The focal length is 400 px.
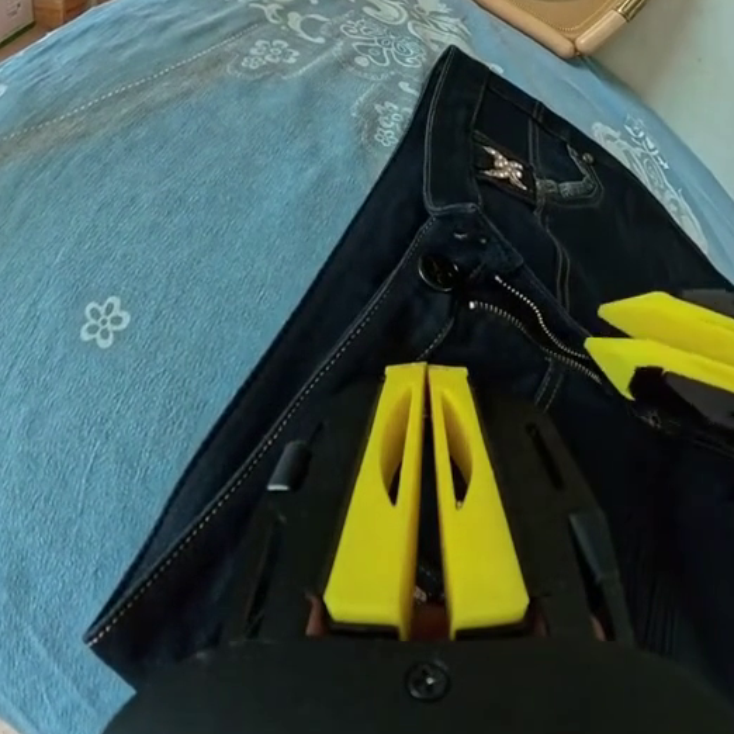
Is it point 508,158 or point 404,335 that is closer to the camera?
point 404,335

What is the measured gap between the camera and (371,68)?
0.38m

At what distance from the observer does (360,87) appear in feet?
1.18

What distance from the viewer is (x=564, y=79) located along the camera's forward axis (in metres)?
0.57

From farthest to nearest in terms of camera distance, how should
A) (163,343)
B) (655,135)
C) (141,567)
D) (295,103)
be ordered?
1. (655,135)
2. (295,103)
3. (163,343)
4. (141,567)

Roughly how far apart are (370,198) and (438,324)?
0.12 metres

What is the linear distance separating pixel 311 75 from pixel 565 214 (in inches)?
11.75

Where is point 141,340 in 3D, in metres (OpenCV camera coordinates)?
(-0.134, -0.016, 0.216)

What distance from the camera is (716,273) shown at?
0.50m

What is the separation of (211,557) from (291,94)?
375 millimetres

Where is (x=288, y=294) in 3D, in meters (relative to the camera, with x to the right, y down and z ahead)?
(-0.052, -0.048, 0.258)

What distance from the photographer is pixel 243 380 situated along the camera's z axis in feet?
0.75

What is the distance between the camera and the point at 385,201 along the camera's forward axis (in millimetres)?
298

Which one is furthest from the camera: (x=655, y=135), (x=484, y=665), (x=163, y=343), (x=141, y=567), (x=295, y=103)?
(x=655, y=135)

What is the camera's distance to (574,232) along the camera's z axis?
355 mm

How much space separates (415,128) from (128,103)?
263 millimetres

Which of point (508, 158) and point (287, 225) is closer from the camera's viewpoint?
point (287, 225)

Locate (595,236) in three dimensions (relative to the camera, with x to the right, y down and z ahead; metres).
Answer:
(0.242, -0.145, 0.369)

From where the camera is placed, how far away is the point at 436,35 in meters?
0.46

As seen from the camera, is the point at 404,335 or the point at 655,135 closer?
the point at 404,335

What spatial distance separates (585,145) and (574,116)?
0.539ft

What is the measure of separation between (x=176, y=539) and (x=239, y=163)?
26.1cm

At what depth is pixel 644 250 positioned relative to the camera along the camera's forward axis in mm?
406
